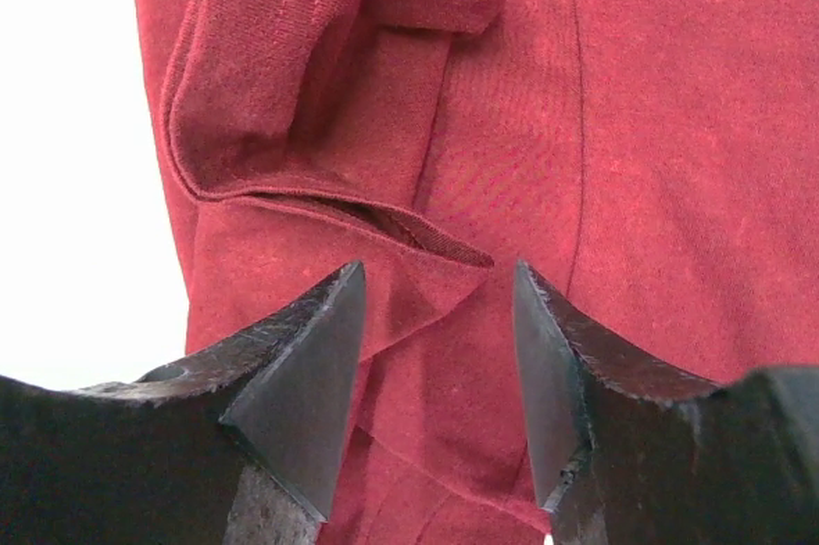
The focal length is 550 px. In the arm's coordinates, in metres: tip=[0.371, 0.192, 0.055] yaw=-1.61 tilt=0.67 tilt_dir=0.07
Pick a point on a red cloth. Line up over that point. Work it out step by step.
Red cloth: at (612, 83)
Going straight down, the gripper lands at: (442, 260)
Error right in the picture ≈ 0.049 m
Error up in the picture ≈ 0.051 m
Picture right, in the arm's axes = (cos(yaw), sin(yaw)) = (cos(-1.61), sin(-1.61)) = (-0.039, -0.999)
Picture up, in the arm's axes = (-sin(yaw), cos(yaw)) = (0.999, -0.039)
Move = error right · picture right + error up · picture up = 0.049 · (-0.039, -0.999) + 0.051 · (0.999, -0.039) = (0.049, -0.051) m
Goal = tip + move = (0.371, 0.192) + (0.049, -0.051) = (0.420, 0.141) m
Distance to move = √(0.049² + (-0.051)²) = 0.071 m
Lined up to begin with (within 0.02 m)? 0.071 ≥ 0.02, so no
